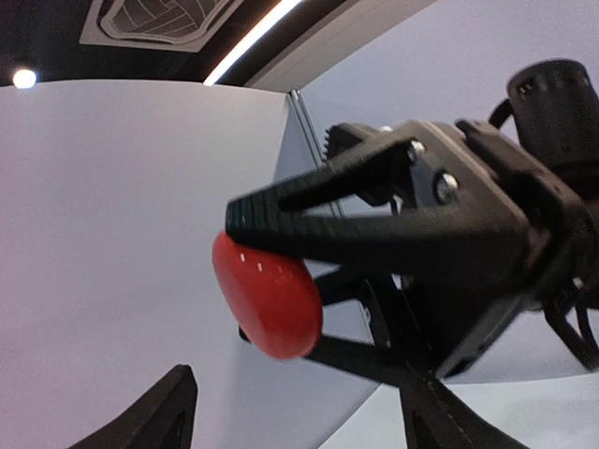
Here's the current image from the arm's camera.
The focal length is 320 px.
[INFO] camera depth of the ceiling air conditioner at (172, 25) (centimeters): 171
